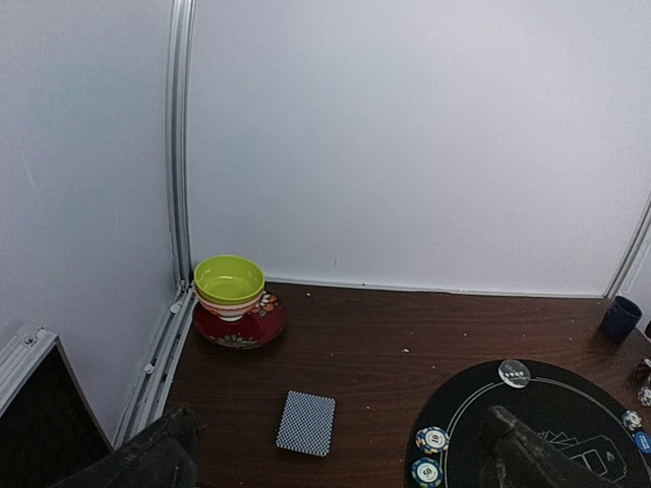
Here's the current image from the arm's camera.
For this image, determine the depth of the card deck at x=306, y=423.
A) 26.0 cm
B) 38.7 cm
B) 38.7 cm
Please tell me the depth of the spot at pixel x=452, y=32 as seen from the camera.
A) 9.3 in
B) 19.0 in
B) 19.0 in
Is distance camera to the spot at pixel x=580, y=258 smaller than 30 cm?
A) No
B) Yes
A) No
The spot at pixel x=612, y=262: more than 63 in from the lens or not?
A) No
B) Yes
A) No
